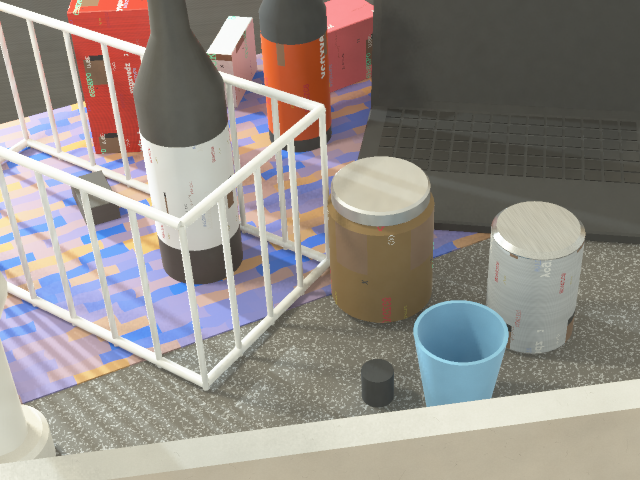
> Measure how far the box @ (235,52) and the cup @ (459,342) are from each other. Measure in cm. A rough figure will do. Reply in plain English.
The distance from the box @ (235,52) to the cup @ (459,342) is 49 centimeters.
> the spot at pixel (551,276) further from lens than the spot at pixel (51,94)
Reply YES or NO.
NO
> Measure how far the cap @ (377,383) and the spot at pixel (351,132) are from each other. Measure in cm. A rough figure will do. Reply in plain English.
As the crow flies, the cap @ (377,383) to the spot at pixel (351,132) is 40 centimeters.
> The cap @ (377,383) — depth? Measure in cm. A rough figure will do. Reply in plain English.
Looking through the camera, the cap @ (377,383) is about 86 centimeters away.
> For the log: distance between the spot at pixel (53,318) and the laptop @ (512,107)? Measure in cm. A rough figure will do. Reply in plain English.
As the crow flies, the spot at pixel (53,318) to the laptop @ (512,107) is 53 centimeters.
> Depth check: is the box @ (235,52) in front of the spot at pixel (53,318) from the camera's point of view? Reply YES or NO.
NO
